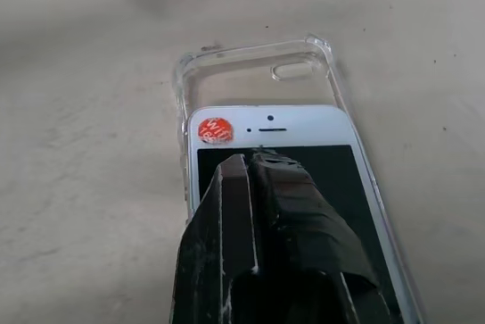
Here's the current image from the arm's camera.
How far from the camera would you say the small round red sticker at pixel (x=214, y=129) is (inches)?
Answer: It's roughly 4.6 inches from the lens.
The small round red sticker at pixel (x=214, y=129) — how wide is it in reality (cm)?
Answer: Around 1.2 centimetres, I'd say.
